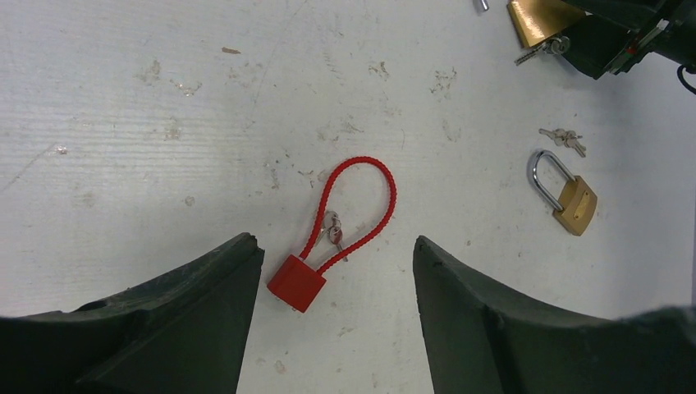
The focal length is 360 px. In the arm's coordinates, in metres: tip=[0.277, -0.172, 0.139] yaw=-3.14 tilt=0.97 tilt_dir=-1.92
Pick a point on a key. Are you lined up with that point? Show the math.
Key: pixel (334, 231)
Where the gripper would land if lowered vertically: (262, 223)
Gap right in the picture ≈ 0.059 m
Gap up in the picture ≈ -0.008 m
Picture right, in the arm's axes = (cos(yaw), sin(yaw)) = (cos(-3.14), sin(-3.14)) = (-1.000, -0.002)
Picture up, in the arm's axes = (-sin(yaw), cos(yaw)) = (0.002, -1.000)
Move = gap right × picture right + gap up × picture up = 0.059 × (-1.000, -0.002) + (-0.008) × (0.002, -1.000) = (-0.059, 0.008) m
Goal = tip + move = (0.277, -0.172) + (-0.059, 0.008) = (0.218, -0.164) m
Distance to move = √((-0.059)² + 0.008²) = 0.060 m
Lined up (within 0.02 m)? 0.060 ≥ 0.02, so no
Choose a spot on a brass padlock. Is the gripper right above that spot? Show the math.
Brass padlock: pixel (574, 205)
Where the gripper would land if lowered vertically: (262, 223)
Gap right in the picture ≈ 0.351 m
Gap up in the picture ≈ 0.013 m
Picture right, in the arm's axes = (cos(yaw), sin(yaw)) = (cos(-3.14), sin(-3.14)) = (-1.000, -0.002)
Picture up, in the arm's axes = (-sin(yaw), cos(yaw)) = (0.002, -1.000)
Move = gap right × picture right + gap up × picture up = 0.351 × (-1.000, -0.002) + 0.013 × (0.002, -1.000) = (-0.351, -0.014) m
Goal = tip + move = (0.277, -0.172) + (-0.351, -0.014) = (-0.074, -0.186) m
Distance to move = √((-0.351)² + (-0.014)²) = 0.351 m
Lined up (within 0.02 m)? 0.351 ≥ 0.02, so no
